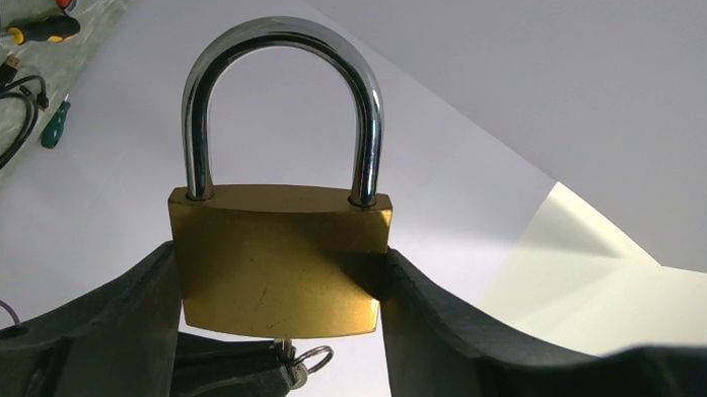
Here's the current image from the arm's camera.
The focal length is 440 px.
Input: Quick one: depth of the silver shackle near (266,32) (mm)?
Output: about 104 mm
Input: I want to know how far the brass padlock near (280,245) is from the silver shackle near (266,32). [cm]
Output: about 5.9 cm
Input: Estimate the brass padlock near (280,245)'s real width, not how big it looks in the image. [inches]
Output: about 2.1 in
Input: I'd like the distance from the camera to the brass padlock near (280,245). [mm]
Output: about 129 mm
